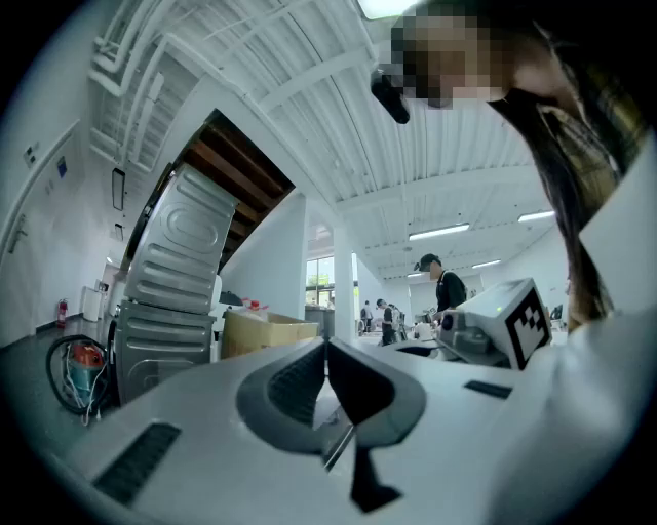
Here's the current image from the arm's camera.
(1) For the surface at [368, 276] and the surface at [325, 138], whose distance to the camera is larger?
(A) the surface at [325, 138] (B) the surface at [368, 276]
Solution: B
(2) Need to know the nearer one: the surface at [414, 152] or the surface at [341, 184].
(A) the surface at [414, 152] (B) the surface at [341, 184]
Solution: A
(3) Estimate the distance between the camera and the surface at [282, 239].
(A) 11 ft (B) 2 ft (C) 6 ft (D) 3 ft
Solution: C
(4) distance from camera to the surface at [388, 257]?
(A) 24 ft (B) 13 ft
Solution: B
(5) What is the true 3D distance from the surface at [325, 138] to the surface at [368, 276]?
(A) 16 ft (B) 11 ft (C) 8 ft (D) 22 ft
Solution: B
